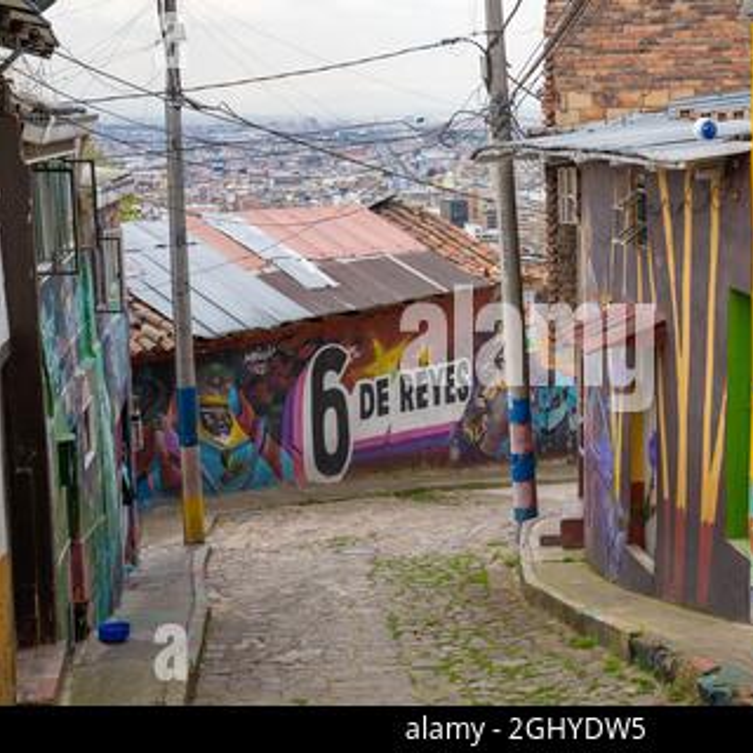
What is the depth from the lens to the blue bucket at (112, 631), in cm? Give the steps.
Edge pixels: (97, 631), (130, 631)
Actual size across the line of sight ≈ 26.4 cm
Size in pixels = 130 - 97 = 33 px
Focal length ≈ 1760 px
Distance from the camera = focal length × actual size / size in pixels = 1760 × 26.4 / 33 = 1408.0 cm
